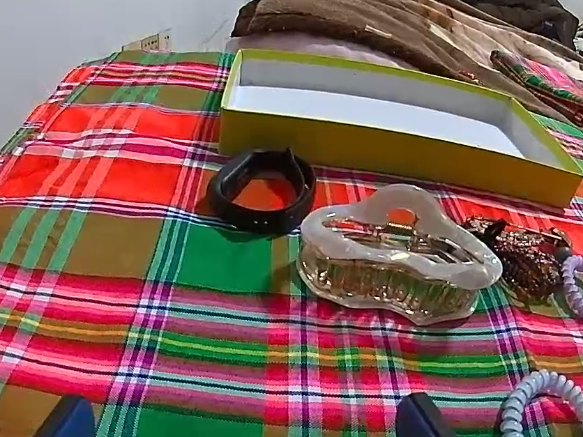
Prompt: What's the black wristband's width? Use a full sentence.
Response: The width across the black wristband works out to 57 millimeters.

Prompt: Give me the depth of the brown blanket at <421, 26>. Use a full sentence.
Response: Looking through the camera, the brown blanket at <421, 26> is about 661 millimeters away.

Prompt: How long would a straight line from the black wristband at <243, 167> to the yellow box at <347, 111> be? Use a full sentence.
Response: From the black wristband at <243, 167> to the yellow box at <347, 111> it is 153 millimeters.

Prompt: Is it the yellow box at <347, 111> or the black wristband that's farther from the camera? Use a full sentence.
Response: Between the yellow box at <347, 111> and the black wristband, the object deeper in the scene is the yellow box.

